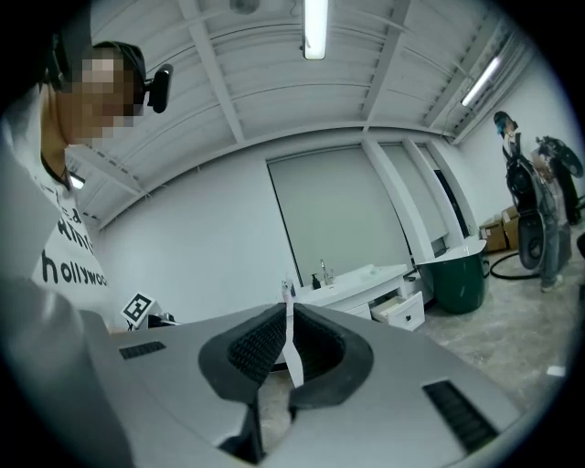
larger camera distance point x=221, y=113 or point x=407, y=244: point x=407, y=244
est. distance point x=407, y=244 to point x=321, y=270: 1.29 meters
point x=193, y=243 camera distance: 1.47 meters
